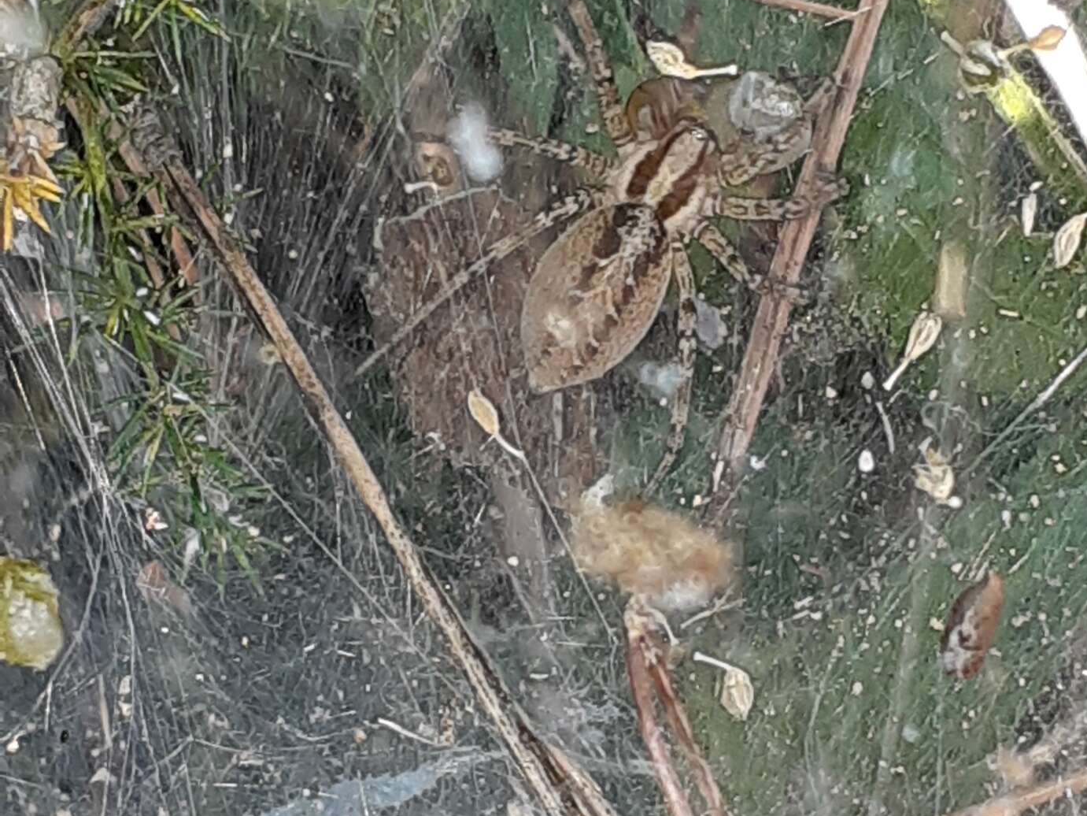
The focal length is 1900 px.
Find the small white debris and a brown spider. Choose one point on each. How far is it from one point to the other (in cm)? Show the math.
Small white debris: pixel (1069, 72), depth ≈ 8.3 cm
Brown spider: pixel (632, 232), depth ≈ 8.3 cm
Gap across the image ≈ 2.0 cm
Depth gap = 8.3 - 8.3 = 0.0 cm
Distance = √(gap across the image² + depth gap²) = √(2.0² + 0.0²) = 2.0 cm
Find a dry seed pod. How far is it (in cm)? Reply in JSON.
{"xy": [972, 626], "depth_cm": 8.5}
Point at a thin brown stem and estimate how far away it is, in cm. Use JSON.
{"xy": [493, 699], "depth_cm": 8.7}
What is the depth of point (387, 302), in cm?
8.4
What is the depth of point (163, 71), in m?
0.080
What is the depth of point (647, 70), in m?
0.083
